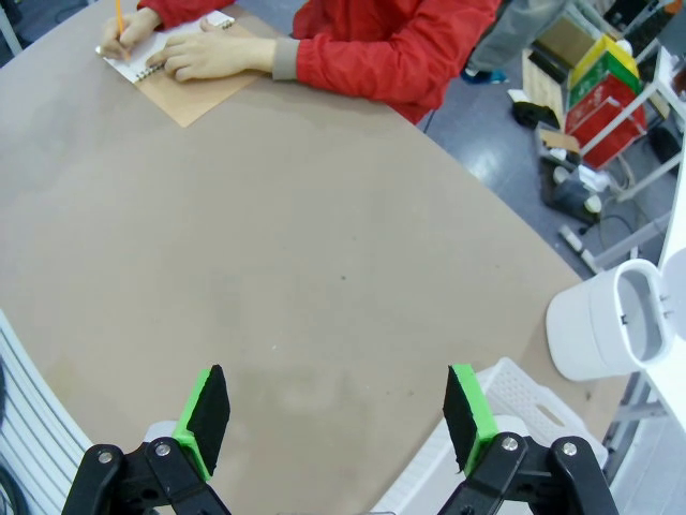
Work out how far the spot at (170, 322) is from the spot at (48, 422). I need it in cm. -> 30.3 centimeters.
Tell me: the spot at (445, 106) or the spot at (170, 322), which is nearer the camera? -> The spot at (170, 322).
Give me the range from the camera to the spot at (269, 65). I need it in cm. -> 49.9 centimeters.
